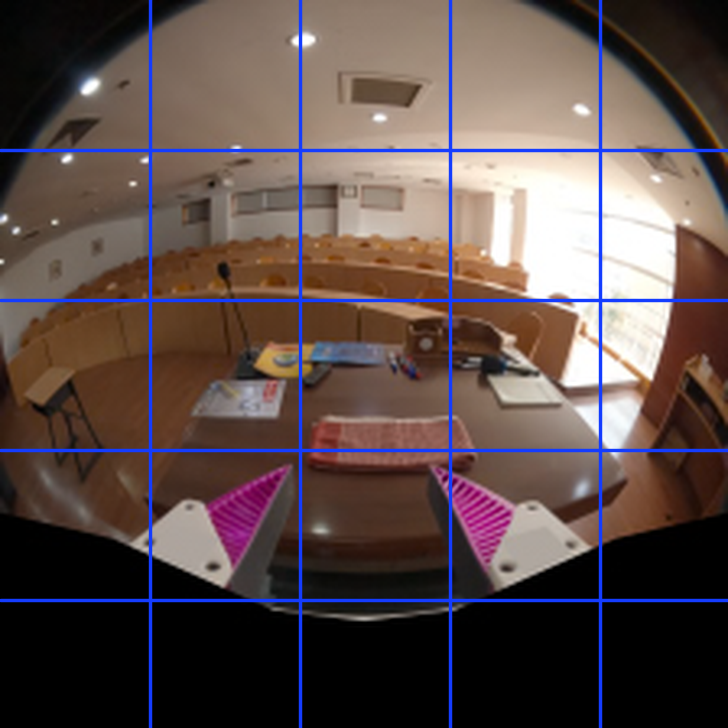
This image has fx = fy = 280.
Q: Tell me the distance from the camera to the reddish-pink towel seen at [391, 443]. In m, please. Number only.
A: 0.653
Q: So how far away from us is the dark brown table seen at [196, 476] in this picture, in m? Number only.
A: 0.528
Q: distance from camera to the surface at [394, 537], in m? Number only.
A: 0.442
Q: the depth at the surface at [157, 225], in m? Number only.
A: 6.012
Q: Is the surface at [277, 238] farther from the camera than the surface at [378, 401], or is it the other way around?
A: surface at [277, 238]
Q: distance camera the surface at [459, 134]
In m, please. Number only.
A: 1.898
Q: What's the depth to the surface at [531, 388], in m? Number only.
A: 0.900
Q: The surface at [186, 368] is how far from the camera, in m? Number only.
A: 2.817
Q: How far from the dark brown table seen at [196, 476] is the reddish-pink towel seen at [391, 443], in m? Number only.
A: 0.469
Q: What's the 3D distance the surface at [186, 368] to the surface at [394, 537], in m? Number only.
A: 3.179
